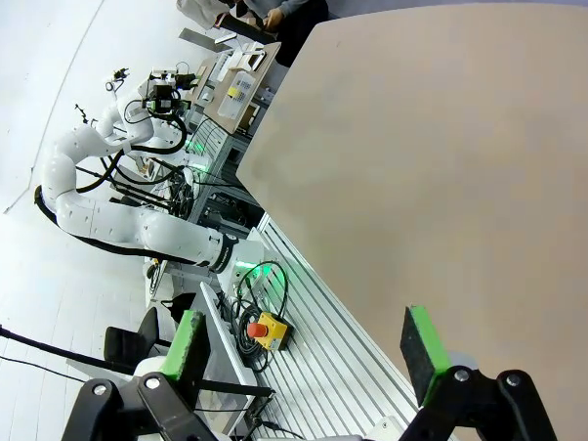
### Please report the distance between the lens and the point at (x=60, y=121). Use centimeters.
301.0 cm.

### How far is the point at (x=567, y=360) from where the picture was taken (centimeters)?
25.9 cm.

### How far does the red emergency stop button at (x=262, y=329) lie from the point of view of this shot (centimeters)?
85.6 cm.

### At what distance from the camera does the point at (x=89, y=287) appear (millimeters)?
3261 mm.

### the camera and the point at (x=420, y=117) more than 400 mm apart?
Yes.

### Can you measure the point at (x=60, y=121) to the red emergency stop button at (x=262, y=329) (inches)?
135.6 in.

